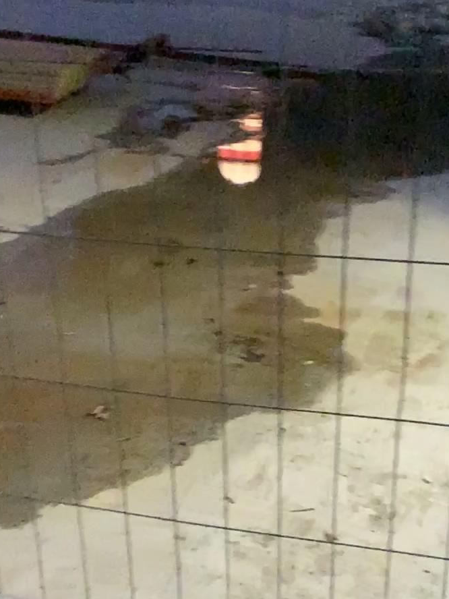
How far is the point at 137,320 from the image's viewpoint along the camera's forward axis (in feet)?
13.2

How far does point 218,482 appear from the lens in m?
3.01

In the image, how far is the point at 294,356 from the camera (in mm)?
3733

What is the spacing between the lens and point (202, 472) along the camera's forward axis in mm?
3065

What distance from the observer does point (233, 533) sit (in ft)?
9.16

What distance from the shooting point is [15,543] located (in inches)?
108
